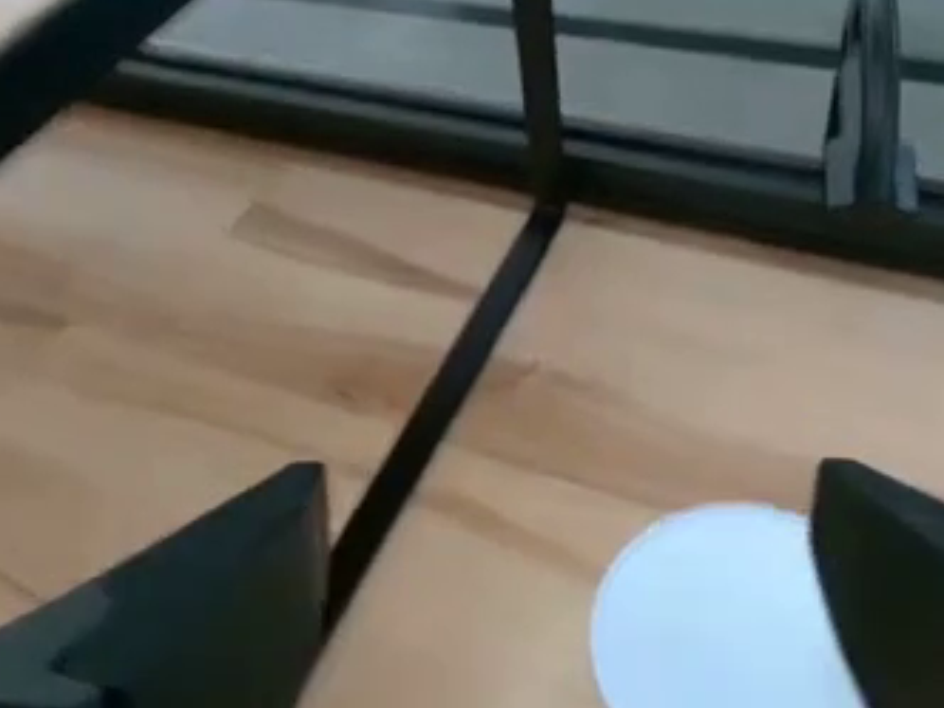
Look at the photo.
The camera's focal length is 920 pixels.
Along the tool axis, the white cap sits beyond the tool tip by 0.6 centimetres.
To bring the tool in line with the white cap, nudge it right.
According to the wrist camera, the white cap sits relative to the claw's center line at 3.3 centimetres down.
